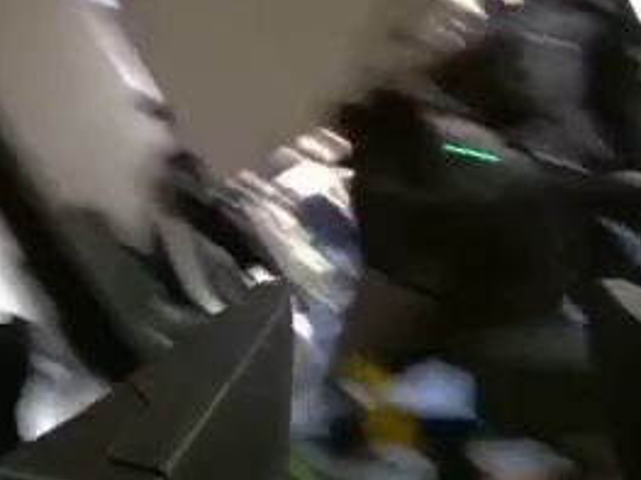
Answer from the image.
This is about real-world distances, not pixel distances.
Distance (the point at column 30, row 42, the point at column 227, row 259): 55.2 inches
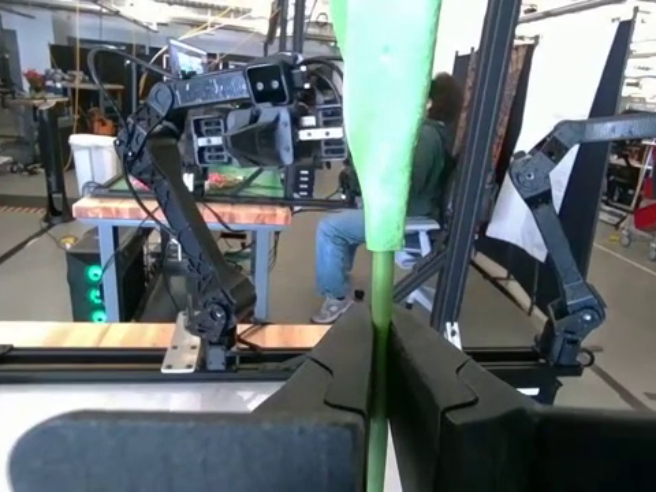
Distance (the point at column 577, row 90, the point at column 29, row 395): 103.3 inches
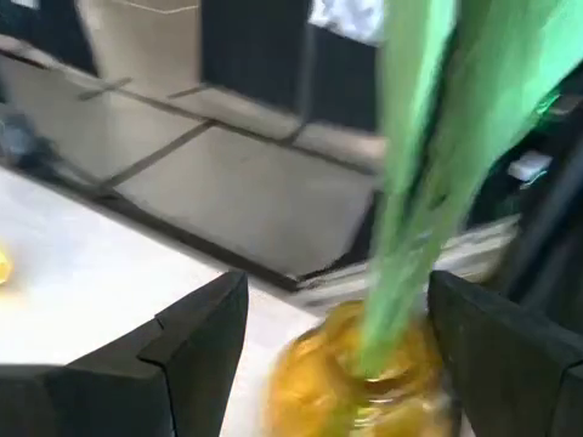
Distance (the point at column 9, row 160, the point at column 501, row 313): 15.7 inches
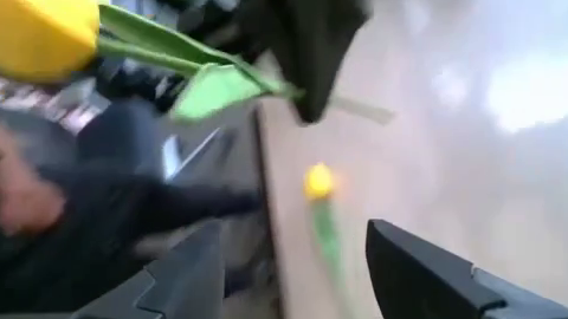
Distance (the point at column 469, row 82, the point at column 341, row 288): 12.7 inches
